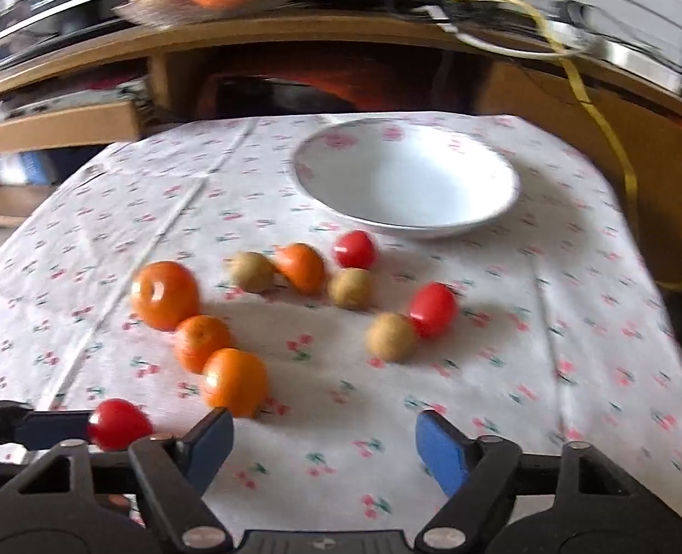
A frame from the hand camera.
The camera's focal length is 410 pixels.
Of pixel column 369, row 353 and pixel column 114, row 128, which sits deeper in the scene? Answer: Pixel column 114, row 128
What's the camera's distance to pixel column 20, row 362 (meters)? Answer: 0.206 m
In this picture, how far from the camera is pixel column 260, row 99 (meters)? Answer: 0.509 m
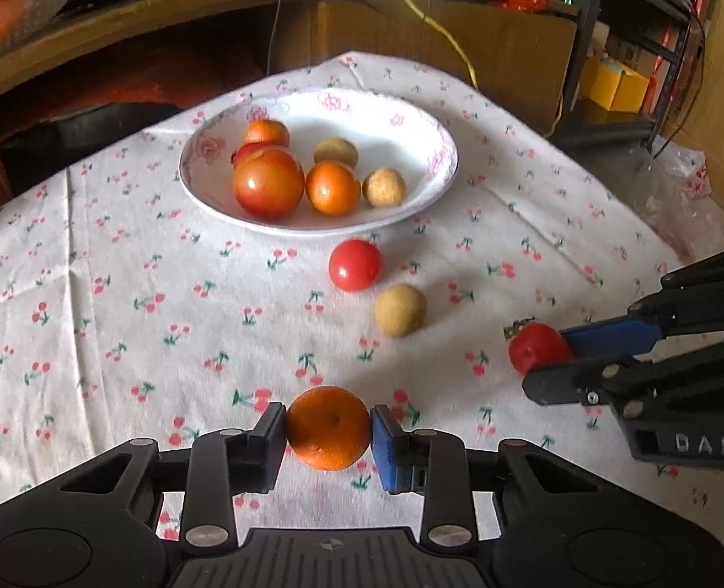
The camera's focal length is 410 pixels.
Of pixel column 288, row 103 and pixel column 305, row 199, which sits deeper in the scene? Answer: Pixel column 288, row 103
What's the camera's distance to pixel column 493, row 442 (meters)? Answer: 0.167 m
In this picture, how far from the camera is pixel column 386, row 153 (meters)? Answer: 0.290 m
